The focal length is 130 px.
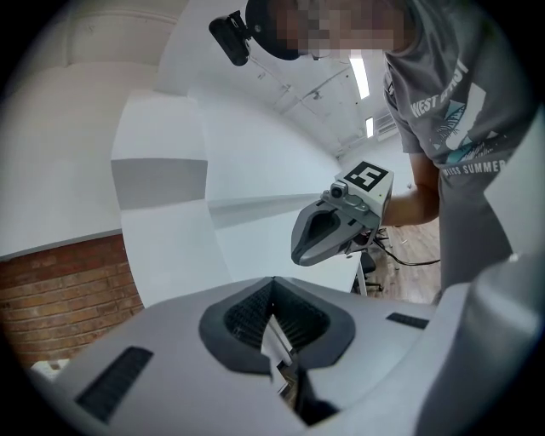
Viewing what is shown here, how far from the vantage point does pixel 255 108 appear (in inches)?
58.08

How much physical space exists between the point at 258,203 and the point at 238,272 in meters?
0.569

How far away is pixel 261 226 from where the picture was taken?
1.026 metres

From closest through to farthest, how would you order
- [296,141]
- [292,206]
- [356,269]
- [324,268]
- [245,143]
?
1. [356,269]
2. [324,268]
3. [245,143]
4. [292,206]
5. [296,141]

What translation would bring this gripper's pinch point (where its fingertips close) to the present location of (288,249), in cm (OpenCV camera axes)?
(14.6, 27.3, 106.2)

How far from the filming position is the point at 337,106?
2.116 metres

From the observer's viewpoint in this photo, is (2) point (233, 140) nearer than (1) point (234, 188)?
No

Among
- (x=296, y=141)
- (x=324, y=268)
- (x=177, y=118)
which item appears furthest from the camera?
(x=296, y=141)

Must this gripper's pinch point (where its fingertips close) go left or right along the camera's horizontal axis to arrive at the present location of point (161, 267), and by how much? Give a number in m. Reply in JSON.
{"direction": "left", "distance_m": 0.459}

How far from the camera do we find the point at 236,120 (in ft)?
3.680

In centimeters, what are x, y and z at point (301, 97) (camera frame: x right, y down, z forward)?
(51.8, -207.8, 178.3)

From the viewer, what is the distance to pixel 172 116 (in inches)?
17.63

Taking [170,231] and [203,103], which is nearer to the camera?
[170,231]

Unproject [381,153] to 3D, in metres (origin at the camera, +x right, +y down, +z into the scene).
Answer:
(3.711, -2.048, 3.306)

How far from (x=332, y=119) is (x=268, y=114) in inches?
71.01

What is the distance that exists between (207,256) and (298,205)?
1.184m

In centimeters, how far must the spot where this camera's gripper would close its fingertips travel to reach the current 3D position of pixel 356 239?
13.1

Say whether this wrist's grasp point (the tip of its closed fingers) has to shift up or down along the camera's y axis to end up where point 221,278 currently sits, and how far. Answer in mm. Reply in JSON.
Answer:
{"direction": "down", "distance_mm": 260}

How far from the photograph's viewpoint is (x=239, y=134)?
1.103 meters

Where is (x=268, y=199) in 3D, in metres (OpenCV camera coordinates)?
(-0.029, -0.134, 1.166)

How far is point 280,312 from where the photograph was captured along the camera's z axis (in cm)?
9.2

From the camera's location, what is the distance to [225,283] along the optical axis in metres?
0.573

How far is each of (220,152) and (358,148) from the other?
4905 millimetres

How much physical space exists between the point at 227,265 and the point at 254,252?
0.217 meters

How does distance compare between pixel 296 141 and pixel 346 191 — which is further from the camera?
pixel 296 141

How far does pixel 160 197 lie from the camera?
0.461m

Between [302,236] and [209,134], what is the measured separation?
3.573 feet
